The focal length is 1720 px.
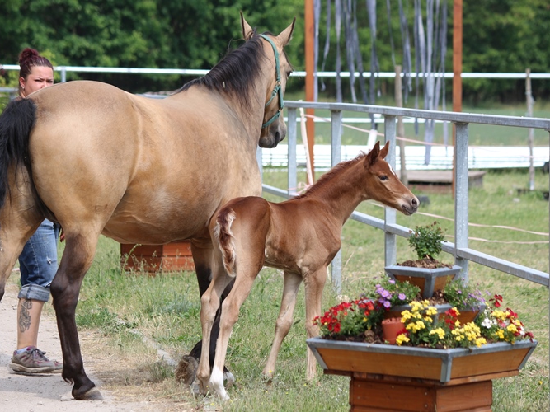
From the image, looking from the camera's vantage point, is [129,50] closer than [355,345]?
No

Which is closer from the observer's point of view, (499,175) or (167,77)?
(499,175)

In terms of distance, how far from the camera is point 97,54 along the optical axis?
59.2 m

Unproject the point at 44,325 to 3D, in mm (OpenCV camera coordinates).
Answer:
(-1792, 925, 13321)

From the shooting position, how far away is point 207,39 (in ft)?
215

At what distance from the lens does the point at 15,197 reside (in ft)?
29.3

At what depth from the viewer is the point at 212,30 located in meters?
64.6

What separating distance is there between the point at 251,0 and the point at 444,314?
5848 cm

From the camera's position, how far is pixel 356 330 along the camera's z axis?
23.9ft

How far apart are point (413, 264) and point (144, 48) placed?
53291 millimetres

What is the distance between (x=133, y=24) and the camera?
6194 cm

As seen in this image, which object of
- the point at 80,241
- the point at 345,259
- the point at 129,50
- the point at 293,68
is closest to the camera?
the point at 80,241

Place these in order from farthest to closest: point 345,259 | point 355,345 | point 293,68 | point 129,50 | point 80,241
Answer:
point 129,50 → point 345,259 → point 293,68 → point 80,241 → point 355,345

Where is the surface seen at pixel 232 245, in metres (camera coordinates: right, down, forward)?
(-0.22, 0.20, 8.85)

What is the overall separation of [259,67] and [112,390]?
2.56 m

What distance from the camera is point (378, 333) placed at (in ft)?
24.0

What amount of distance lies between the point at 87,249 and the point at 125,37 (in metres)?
51.4

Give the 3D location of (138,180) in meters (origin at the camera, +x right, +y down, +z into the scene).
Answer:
(-0.72, -0.14, 9.09)

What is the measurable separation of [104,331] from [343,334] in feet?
17.5

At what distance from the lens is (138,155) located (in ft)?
29.6

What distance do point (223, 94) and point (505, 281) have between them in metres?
6.24

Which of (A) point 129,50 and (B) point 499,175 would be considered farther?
(A) point 129,50

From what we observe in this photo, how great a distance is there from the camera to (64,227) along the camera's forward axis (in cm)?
886
